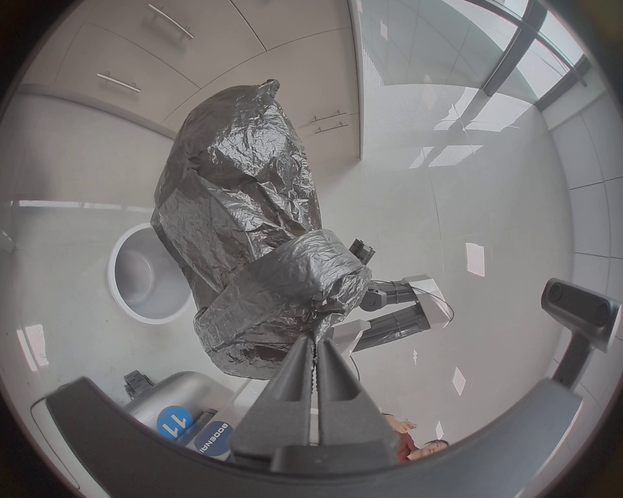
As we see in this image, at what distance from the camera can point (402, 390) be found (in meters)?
0.935

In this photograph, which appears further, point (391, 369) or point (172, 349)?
point (391, 369)

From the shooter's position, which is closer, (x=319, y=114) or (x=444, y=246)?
(x=319, y=114)

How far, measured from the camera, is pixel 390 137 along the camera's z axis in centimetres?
86.1

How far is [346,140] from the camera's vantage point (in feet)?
2.484

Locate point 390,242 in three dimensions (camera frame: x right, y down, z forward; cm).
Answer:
(45.6, -3.9, 92.1)

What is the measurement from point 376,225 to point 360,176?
314 millimetres

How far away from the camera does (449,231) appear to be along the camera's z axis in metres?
0.814

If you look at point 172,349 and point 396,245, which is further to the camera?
point 396,245

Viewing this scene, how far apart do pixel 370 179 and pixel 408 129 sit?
43.1 cm

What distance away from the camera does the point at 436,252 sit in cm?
84.7

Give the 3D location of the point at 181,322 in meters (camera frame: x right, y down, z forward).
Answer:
(-0.500, 0.281, 0.509)

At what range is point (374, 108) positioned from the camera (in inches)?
33.83

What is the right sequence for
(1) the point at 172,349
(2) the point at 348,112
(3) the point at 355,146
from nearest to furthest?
(1) the point at 172,349 → (2) the point at 348,112 → (3) the point at 355,146

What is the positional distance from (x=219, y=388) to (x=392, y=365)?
1094 millimetres

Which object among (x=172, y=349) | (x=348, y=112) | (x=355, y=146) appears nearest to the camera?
(x=172, y=349)

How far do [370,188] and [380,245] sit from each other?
0.343 meters

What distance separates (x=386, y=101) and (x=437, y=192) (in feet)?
2.261

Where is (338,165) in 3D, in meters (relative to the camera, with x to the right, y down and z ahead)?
(0.163, -0.519, 0.971)

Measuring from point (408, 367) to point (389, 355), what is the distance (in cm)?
18.4

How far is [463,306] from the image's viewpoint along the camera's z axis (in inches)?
31.69

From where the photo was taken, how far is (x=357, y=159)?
3.071ft

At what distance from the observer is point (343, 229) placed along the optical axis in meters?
0.992
